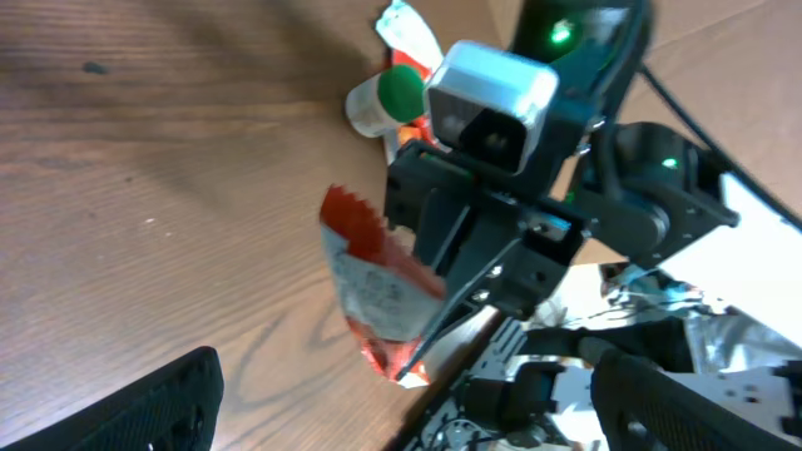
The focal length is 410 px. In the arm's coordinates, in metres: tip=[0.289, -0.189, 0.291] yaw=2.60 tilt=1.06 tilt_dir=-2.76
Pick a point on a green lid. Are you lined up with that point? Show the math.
Green lid: pixel (399, 79)
Where the gripper would land if lowered straight down: (96, 356)
Gap right in the picture ~ 0.209 m
Gap up in the picture ~ 0.306 m
Picture right, in the arm's axes = (cos(yaw), sin(yaw)) = (cos(2.60), sin(2.60)) = (-0.857, 0.516)
Picture up, in the arm's axes = (-sin(yaw), cos(yaw)) = (-0.516, -0.857)
Move = gap right * picture right + gap up * picture up = 0.209 * (-0.857, 0.516) + 0.306 * (-0.516, -0.857) = (-0.337, -0.154) m
Goal = tip + move = (0.289, -0.189) + (-0.337, -0.154) = (-0.048, -0.343) m
Length of the move = sqrt((-0.337)**2 + (-0.154)**2) = 0.371 m
Lined up (within 0.02 m)? 0.371 >= 0.02, so no
